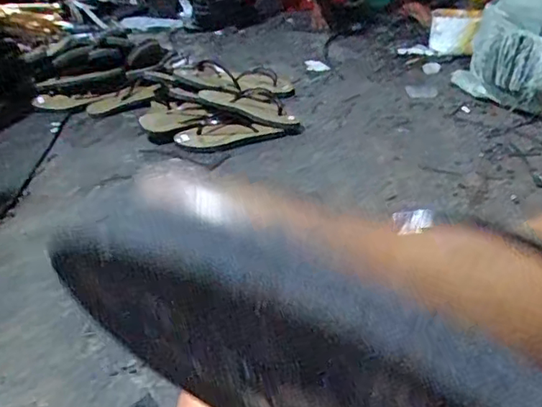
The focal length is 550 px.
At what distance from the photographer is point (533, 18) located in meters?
1.08

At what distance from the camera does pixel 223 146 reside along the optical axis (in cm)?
116.6

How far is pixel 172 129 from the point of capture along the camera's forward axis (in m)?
1.20

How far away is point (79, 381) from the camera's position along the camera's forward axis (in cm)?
66.3

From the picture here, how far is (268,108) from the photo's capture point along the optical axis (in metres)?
1.25

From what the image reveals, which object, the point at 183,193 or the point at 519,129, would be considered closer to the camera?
the point at 183,193

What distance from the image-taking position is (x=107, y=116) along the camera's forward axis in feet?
4.42

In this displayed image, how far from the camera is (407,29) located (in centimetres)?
172.3

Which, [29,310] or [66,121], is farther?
[66,121]

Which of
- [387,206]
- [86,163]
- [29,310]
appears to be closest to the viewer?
[29,310]

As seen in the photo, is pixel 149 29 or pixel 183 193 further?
pixel 149 29

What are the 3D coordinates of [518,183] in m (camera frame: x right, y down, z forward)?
(0.439, -0.036, 0.982)

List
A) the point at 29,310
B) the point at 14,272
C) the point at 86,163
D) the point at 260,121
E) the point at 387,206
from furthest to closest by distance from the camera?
the point at 260,121 → the point at 86,163 → the point at 387,206 → the point at 14,272 → the point at 29,310

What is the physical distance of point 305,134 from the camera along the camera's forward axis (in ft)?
3.93

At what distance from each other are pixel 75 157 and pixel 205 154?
26.5cm

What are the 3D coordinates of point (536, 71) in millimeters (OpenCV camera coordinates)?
(528, -262, 1102)

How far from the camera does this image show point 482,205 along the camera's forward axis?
3.105 ft

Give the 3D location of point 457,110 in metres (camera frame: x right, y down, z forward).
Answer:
(0.429, -0.214, 1.274)

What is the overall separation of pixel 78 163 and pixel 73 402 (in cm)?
59.2

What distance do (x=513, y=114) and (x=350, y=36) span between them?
0.70 metres

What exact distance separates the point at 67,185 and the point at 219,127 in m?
0.34

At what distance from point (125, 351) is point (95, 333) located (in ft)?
0.18

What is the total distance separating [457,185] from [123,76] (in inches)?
33.65
